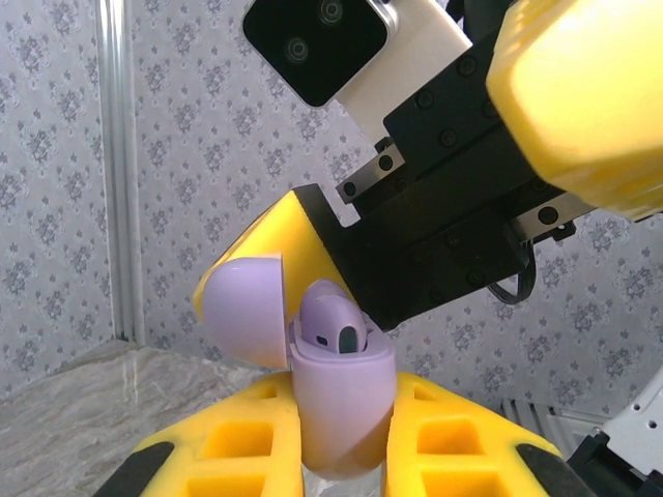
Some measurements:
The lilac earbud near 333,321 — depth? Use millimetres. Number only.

75

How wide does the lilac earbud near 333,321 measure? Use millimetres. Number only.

13

